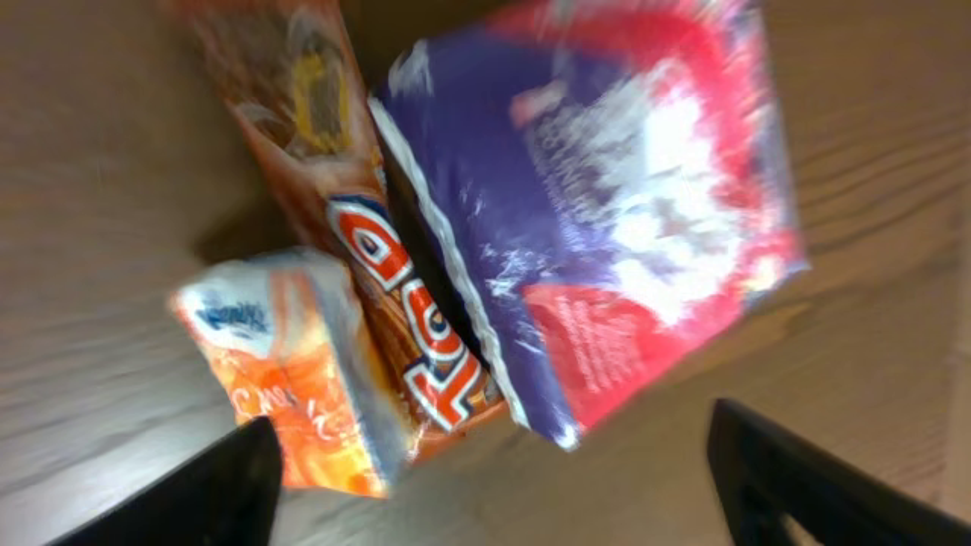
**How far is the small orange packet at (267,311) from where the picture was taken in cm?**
14.5 cm

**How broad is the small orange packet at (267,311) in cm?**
4.6 cm

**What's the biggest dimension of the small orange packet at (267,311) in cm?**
8.8 cm

